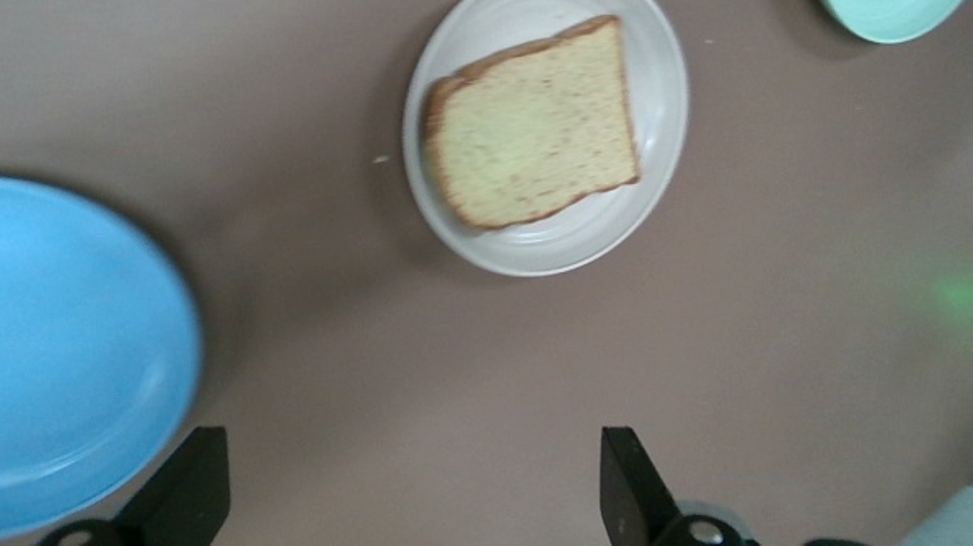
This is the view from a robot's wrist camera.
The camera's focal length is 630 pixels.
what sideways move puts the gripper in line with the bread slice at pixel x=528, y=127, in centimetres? 5.6 cm right to line up with the bread slice at pixel x=528, y=127.
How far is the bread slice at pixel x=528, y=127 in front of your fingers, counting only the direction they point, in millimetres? The bread slice at pixel x=528, y=127 is 247 mm ahead.
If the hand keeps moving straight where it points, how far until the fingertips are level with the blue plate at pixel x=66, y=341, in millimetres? Looks like 171 mm.
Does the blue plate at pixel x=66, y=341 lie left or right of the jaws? Left, as far as I can tell.
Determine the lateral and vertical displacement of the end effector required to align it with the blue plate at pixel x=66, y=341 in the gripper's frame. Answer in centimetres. The sideways and vertical offset from the gripper's axis to the blue plate at pixel x=66, y=341 is 20.0 cm left and 2.9 cm down.
